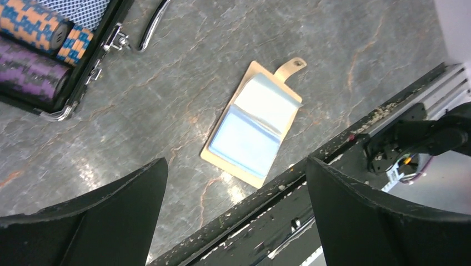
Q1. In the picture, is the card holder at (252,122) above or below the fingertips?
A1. above

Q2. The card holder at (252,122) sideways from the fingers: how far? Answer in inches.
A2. 0.8 to the right

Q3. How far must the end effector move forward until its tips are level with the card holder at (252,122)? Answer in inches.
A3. 5.8

